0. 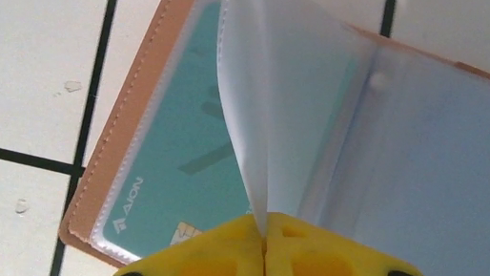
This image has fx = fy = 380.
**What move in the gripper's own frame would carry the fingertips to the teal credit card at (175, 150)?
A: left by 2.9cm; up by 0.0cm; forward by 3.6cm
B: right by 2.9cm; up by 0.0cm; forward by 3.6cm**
A: left by 2.9cm; up by 0.0cm; forward by 3.6cm

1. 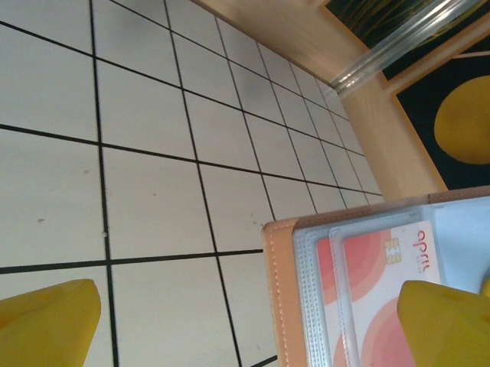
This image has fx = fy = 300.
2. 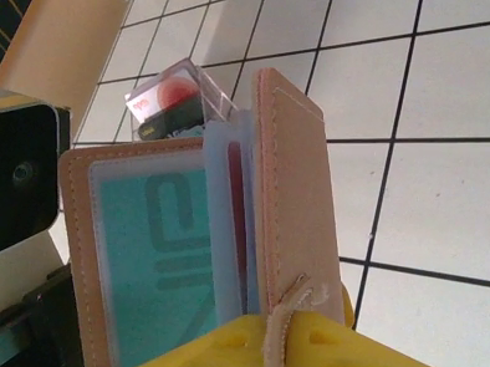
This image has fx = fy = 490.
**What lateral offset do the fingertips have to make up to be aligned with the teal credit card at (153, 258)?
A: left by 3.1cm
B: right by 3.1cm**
A: left by 3.1cm

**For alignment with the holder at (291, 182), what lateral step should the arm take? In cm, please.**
Right by 0.3cm.

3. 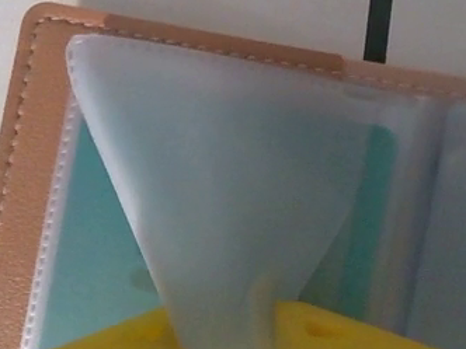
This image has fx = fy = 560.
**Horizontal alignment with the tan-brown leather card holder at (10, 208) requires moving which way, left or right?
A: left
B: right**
A: left

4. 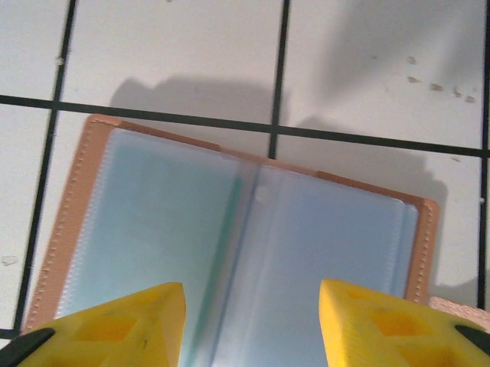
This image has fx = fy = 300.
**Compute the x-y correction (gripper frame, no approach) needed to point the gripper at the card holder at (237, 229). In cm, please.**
Left by 0.5cm; up by 0.0cm.

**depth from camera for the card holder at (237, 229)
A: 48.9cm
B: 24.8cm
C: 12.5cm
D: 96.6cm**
C: 12.5cm

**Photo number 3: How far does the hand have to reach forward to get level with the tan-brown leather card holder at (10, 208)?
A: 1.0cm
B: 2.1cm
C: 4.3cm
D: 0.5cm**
B: 2.1cm

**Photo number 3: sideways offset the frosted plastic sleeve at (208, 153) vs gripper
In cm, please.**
Left by 0.5cm.

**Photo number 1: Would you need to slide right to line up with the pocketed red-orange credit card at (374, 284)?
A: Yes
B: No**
A: Yes

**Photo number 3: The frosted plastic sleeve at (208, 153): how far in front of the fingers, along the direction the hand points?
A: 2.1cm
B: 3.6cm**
A: 2.1cm

